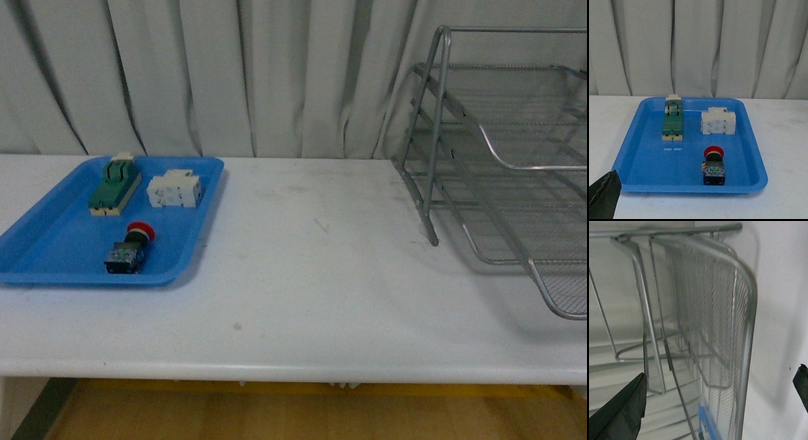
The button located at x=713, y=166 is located 0.353 metres from the end effector's fingertips.
